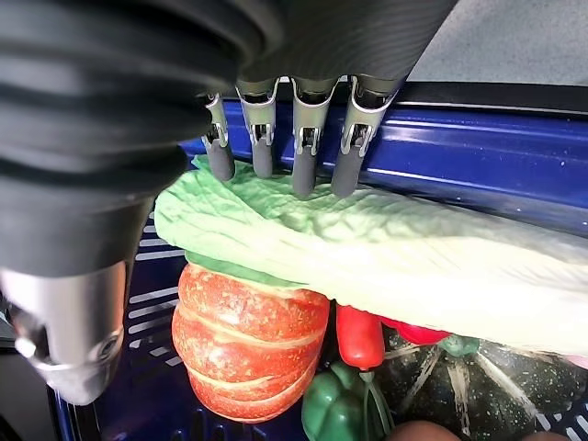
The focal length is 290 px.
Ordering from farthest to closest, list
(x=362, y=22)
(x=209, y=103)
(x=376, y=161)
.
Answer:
1. (x=376, y=161)
2. (x=209, y=103)
3. (x=362, y=22)

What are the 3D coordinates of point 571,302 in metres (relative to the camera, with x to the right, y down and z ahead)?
(0.109, 0.026, 0.107)

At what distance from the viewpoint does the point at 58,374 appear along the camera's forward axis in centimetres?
6.5

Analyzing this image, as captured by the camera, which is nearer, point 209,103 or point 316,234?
point 209,103

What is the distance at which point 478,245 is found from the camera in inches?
4.46

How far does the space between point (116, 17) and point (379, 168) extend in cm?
10.4

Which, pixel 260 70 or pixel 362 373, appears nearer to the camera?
pixel 260 70

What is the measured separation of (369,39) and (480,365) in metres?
0.32

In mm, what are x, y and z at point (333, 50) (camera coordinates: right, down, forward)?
(14, -46, 73)

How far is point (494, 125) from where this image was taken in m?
0.10

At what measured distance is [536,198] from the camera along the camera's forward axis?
9.9 cm

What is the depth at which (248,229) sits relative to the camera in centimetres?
13.9

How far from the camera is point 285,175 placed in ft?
0.48

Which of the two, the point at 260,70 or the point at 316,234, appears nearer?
the point at 260,70

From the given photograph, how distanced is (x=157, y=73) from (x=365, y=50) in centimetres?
5.5

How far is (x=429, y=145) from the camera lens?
0.366 feet

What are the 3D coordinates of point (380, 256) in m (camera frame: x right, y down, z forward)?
(0.043, 0.010, 0.123)

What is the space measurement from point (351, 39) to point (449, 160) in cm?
6.4

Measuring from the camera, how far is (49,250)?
0.165ft

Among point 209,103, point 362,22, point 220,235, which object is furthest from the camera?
point 220,235

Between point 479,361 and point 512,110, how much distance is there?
0.26m

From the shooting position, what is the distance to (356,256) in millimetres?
126

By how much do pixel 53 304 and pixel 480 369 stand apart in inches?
13.34
